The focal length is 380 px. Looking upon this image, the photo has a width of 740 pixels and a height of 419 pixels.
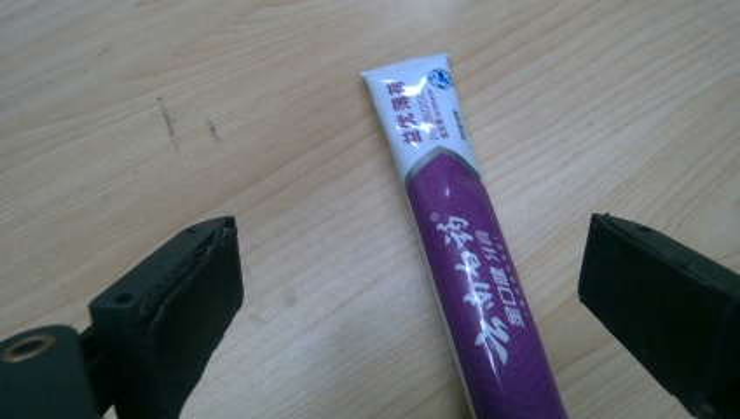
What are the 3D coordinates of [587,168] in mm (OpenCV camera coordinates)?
(99, -19, 172)

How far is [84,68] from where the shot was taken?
8.95 inches

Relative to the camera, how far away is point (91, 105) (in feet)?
0.710

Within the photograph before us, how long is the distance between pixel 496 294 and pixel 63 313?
19.1 centimetres

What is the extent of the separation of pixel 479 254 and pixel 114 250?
169 mm

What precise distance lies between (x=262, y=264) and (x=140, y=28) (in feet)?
0.587

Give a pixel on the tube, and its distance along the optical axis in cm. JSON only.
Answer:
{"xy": [463, 236], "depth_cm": 14.2}

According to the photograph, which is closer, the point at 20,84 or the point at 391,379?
the point at 391,379

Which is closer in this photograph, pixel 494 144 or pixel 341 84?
pixel 494 144

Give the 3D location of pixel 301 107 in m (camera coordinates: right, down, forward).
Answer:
(-0.037, -0.054, 0.201)

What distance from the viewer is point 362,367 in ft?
0.498

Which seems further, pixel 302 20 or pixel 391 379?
pixel 302 20

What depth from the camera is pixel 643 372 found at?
0.461 feet

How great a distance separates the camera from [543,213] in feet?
0.546

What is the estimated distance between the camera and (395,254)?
167 mm

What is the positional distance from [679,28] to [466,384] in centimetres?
20.9

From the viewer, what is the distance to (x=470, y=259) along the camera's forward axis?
138mm

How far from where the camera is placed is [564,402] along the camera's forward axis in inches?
5.49
